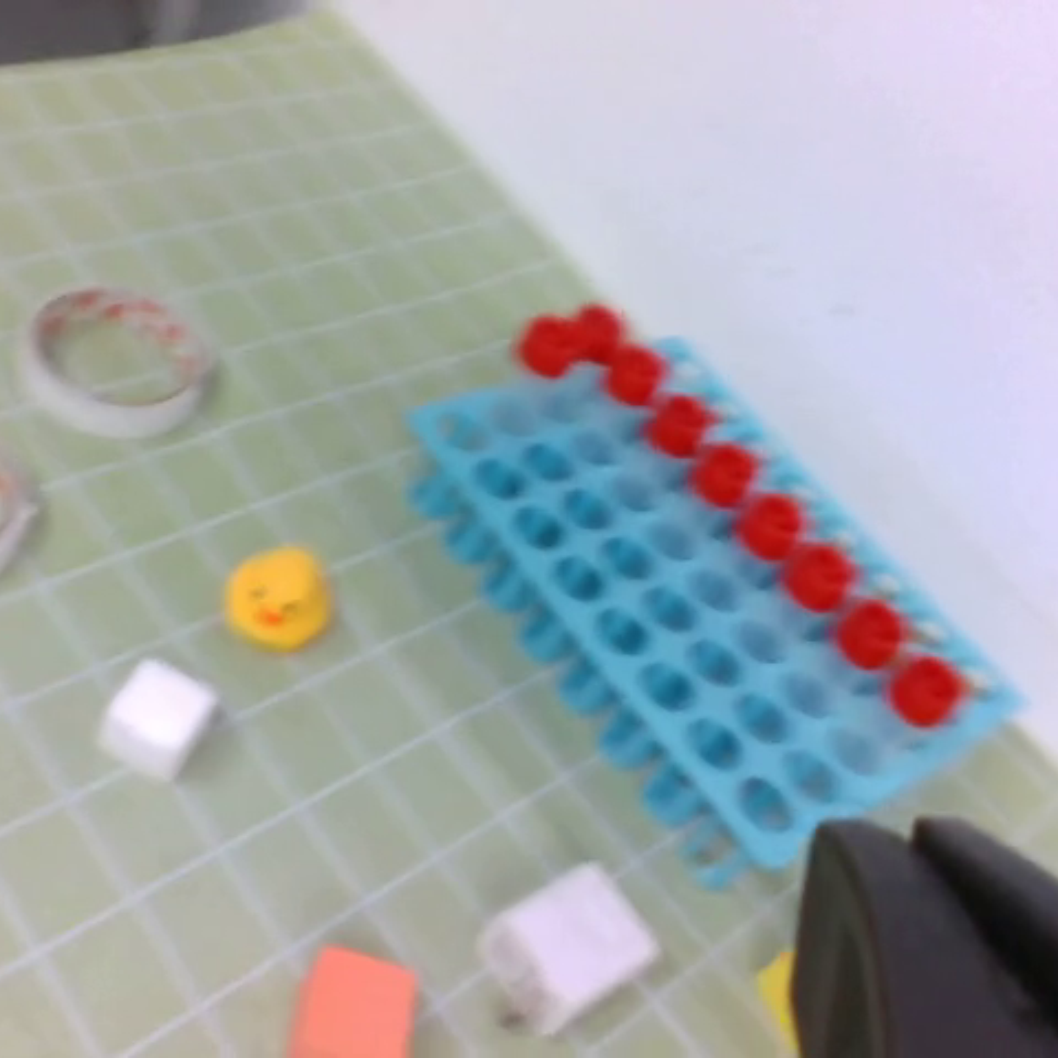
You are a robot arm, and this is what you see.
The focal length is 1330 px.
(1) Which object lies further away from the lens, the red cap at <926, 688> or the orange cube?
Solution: The red cap
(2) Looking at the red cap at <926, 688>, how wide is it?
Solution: 1.2 in
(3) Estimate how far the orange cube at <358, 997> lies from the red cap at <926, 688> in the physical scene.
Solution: 10.6 in
